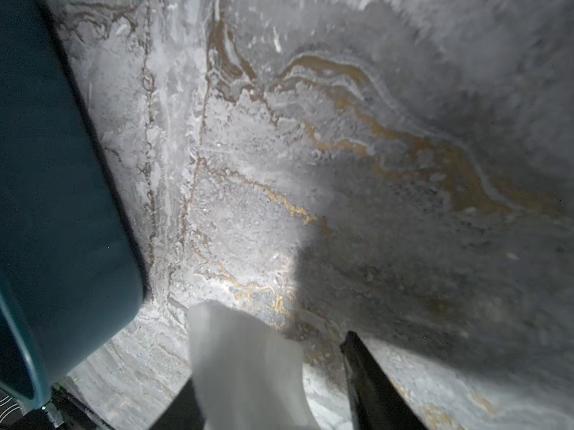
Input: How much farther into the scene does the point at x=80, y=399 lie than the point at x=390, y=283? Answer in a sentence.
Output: It's 243 mm farther away.
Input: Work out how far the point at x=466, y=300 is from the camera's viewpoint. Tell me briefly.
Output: About 81 mm.
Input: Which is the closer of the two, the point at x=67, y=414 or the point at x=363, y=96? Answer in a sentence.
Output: It looks like the point at x=363, y=96 is nearer.
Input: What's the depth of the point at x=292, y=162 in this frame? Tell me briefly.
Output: 98 mm, roughly.
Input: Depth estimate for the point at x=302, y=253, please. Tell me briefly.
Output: Close to 107 mm.
